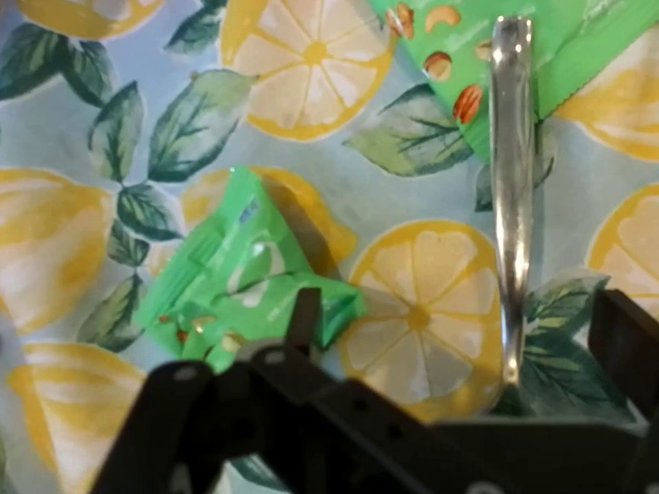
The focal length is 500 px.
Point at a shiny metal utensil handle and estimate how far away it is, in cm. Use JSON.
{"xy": [512, 179], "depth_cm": 18.5}
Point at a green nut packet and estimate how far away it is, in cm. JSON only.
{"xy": [583, 48], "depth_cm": 19.0}
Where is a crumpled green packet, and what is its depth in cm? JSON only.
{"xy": [232, 281], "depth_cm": 17.2}
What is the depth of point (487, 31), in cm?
19.0
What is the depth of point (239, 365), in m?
0.118
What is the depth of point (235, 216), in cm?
19.2
